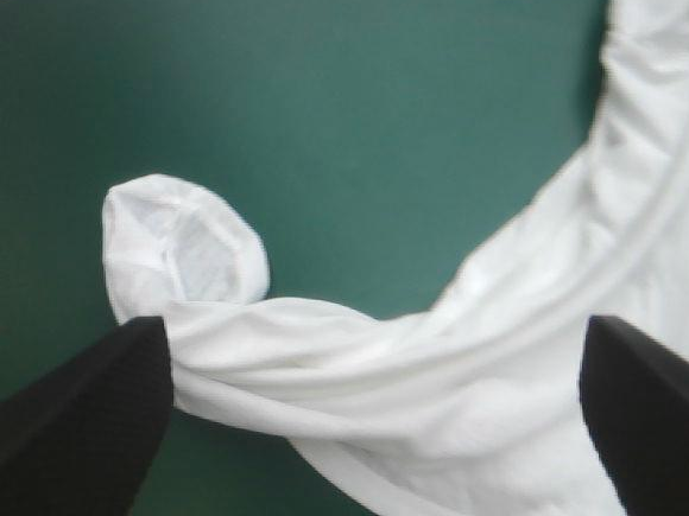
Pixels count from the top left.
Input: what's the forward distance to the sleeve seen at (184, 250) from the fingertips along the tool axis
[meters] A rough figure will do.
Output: ~0.22 meters
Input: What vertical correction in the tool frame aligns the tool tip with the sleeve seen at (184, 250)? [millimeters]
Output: Down 80 millimeters
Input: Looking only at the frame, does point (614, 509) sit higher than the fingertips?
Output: No
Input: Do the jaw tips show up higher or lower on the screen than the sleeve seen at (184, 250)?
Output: Lower
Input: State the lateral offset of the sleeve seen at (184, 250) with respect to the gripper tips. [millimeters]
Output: Left 114 millimeters
